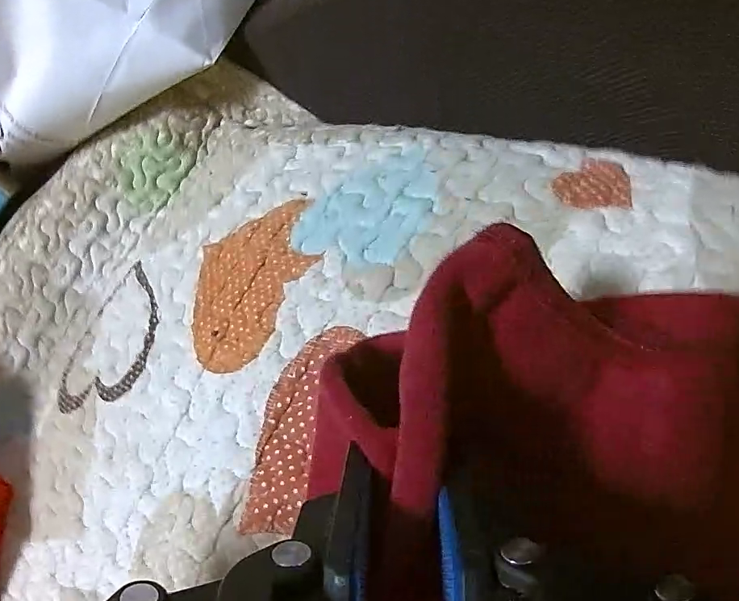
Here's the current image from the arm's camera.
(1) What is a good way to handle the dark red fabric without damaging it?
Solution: Grip it gently and avoid tugging
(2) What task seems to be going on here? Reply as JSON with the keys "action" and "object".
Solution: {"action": "gripping or picking up", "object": "dark red cloth"}
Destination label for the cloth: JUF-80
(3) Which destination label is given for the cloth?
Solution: The cloth's destination label is JUF-80.
(4) Please determine how far apart the spot at pixel column 201, row 122 and the spot at column 671, row 0 are.
Solution: approximately 366 mm
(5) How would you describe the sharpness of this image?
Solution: Slightly soft and grainy
